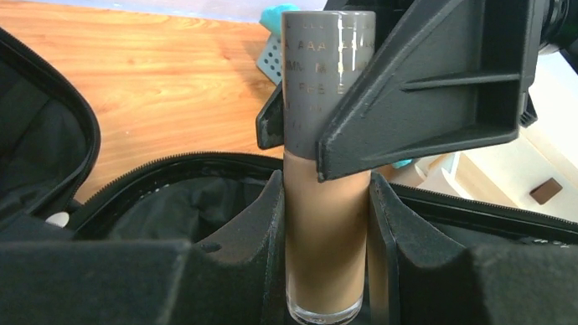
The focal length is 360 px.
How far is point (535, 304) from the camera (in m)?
0.031
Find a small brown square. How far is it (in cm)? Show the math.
Pixel: (546, 193)
Endpoints: (535, 199), (556, 181)
Apparent size = √((556 − 535)² + (199 − 181)²) = 28 px
Physical size ≈ 3.7 cm
Depth = focal length × physical size / apparent size = 360 × 3.7 / 28 = 47.6 cm
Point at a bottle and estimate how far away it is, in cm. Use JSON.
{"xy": [324, 259], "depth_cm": 12.3}
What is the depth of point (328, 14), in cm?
10.2
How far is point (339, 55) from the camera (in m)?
0.106
